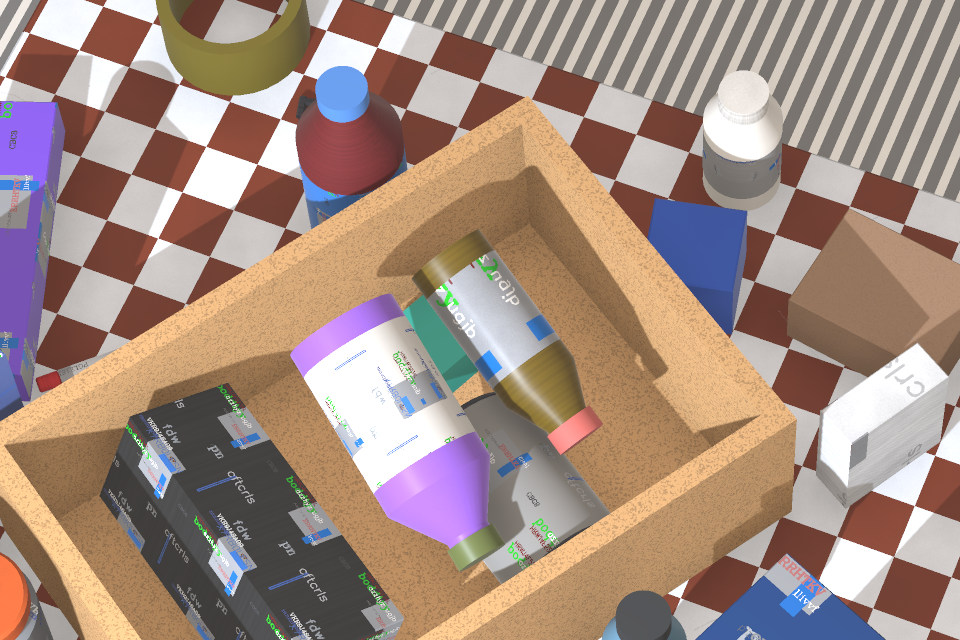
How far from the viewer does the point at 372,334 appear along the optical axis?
2.066m

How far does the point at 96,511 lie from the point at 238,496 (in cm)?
12.9

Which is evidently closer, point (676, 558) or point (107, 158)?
point (676, 558)

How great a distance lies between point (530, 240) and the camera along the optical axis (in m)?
2.261

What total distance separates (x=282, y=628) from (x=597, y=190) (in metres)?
0.314

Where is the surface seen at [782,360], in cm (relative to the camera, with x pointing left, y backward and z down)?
(-18.0, -221.7, 2.4)

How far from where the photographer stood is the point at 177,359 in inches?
83.78

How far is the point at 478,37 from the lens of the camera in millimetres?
3089

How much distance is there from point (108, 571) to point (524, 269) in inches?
12.24

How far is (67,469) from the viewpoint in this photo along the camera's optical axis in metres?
2.148

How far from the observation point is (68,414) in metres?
2.100

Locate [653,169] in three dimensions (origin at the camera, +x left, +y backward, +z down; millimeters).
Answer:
(-106, -2283, -92)

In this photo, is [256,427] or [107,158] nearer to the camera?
[256,427]

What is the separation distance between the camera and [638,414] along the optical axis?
220.2 cm

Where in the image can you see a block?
[703, 252]

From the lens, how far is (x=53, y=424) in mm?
2098

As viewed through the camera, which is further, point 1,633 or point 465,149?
point 465,149

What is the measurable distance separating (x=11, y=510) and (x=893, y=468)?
20.03 inches
